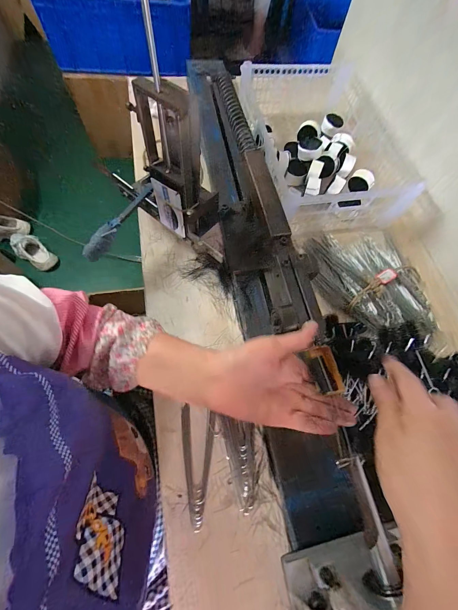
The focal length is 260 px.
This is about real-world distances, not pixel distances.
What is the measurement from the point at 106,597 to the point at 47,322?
22.2 centimetres

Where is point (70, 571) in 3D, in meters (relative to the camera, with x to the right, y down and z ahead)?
(-0.103, 0.173, 0.166)

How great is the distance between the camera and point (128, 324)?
30.0cm

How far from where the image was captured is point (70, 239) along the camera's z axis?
129.4 centimetres

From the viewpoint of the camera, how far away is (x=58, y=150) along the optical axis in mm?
1042

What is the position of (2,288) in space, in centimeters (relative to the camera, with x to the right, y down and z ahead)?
(-20.4, -1.5, 23.1)

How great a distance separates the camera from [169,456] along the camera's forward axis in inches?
14.74

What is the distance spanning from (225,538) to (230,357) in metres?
0.27

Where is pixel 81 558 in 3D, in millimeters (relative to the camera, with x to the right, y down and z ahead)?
(-102, 176, 178)

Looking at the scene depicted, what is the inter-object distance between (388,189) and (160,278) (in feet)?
1.46

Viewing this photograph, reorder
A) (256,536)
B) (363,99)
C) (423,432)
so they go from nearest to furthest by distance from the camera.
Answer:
(423,432)
(256,536)
(363,99)

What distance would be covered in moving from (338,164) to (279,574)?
71.8 centimetres

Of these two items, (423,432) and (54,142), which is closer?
(423,432)

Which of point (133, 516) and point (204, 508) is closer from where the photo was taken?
point (133, 516)

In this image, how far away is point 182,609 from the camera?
31.0 centimetres

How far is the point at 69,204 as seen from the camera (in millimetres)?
1196

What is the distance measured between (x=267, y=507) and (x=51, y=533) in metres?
0.29

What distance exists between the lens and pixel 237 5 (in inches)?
68.55

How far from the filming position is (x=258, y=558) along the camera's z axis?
1.102 feet

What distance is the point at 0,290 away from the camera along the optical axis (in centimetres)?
22.9

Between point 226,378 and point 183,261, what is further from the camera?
point 183,261

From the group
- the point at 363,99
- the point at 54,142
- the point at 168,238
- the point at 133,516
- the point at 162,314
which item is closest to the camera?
the point at 133,516

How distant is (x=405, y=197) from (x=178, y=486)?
626 mm
